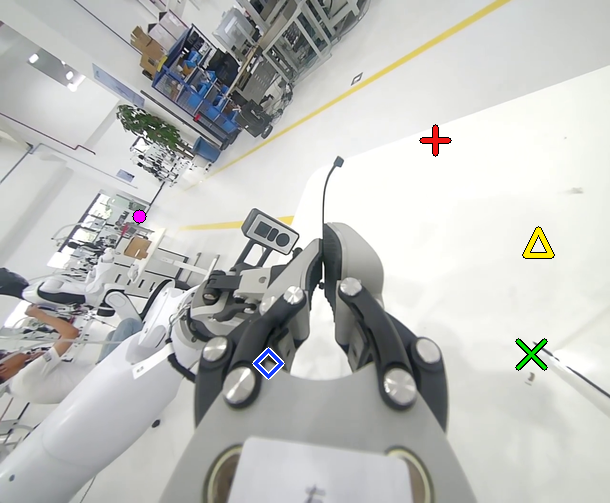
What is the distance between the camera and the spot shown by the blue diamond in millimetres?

66 mm

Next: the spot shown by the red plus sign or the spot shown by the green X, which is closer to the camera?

The spot shown by the green X

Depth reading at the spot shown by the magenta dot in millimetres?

5267 mm

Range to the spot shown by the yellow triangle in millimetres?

246 mm

